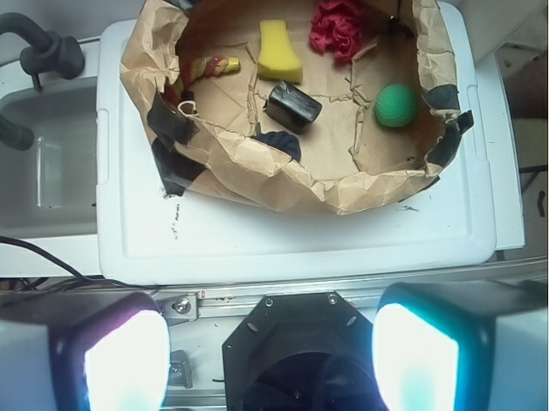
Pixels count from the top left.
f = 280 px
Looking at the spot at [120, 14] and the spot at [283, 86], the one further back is the spot at [120, 14].
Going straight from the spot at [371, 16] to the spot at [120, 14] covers 27.1 cm.
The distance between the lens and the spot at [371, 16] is 25.9 cm.
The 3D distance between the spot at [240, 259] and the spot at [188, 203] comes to 7.8 cm.
